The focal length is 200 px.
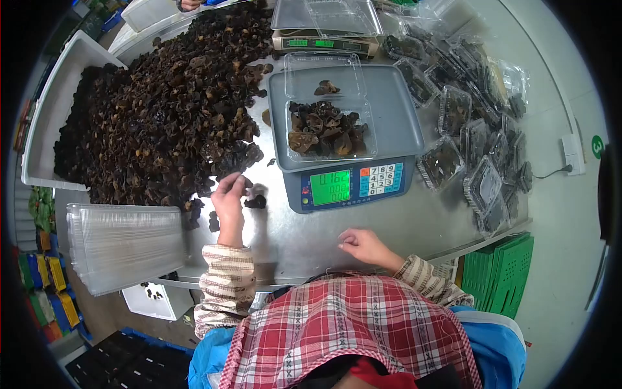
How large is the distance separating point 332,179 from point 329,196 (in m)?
0.045

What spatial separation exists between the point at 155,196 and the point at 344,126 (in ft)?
1.628

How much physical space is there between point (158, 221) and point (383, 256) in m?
0.519

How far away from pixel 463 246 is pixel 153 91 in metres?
1.129

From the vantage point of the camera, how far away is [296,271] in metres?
0.501

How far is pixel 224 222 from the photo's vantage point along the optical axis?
1.185 feet

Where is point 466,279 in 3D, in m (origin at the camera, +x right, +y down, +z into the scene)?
(0.793, 0.428, 0.707)

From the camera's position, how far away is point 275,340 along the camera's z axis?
0.178 meters

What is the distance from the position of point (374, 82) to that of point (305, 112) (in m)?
0.205

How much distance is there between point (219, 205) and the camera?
14.43 inches

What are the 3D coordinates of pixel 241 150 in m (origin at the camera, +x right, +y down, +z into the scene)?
(-0.184, -0.118, 0.499)

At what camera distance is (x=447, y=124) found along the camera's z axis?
496 millimetres

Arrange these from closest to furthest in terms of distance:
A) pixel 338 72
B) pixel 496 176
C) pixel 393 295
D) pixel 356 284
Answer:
pixel 393 295 < pixel 356 284 < pixel 338 72 < pixel 496 176

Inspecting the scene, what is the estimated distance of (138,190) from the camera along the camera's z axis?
1.350 ft

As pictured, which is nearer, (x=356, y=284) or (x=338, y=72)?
(x=356, y=284)

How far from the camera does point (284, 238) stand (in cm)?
50.9

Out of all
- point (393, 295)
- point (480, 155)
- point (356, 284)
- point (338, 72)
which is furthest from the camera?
point (480, 155)

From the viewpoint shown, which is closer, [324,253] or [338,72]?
[338,72]

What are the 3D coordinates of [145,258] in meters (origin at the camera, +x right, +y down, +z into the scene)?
(-0.367, 0.142, 0.313)

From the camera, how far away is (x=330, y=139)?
35.8 centimetres

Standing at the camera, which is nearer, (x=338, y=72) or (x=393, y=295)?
(x=393, y=295)

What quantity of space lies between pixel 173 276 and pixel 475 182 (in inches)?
38.17

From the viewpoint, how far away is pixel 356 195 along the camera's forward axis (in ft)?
1.559
